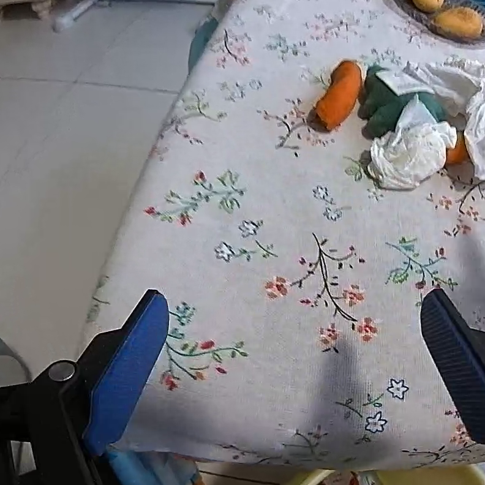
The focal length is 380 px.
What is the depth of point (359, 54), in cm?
31.4
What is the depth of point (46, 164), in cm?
72.8
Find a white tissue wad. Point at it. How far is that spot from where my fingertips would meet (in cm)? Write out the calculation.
Where the fingertips would meet: at (292, 293), depth ≈ 13.1 cm
White tissue wad: at (408, 154), depth ≈ 21.2 cm
Forward = object depth - fingertip depth = 21.2 - 13.1 = 8.1 cm
Right of the fingertips ≈ 6.8 cm
Down from the fingertips ≈ -5.8 cm
Total distance = √(forward² + right² + down²) = √(8.1² + 6.8² + (-5.8)²) = 12.1 cm
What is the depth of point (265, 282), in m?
0.168
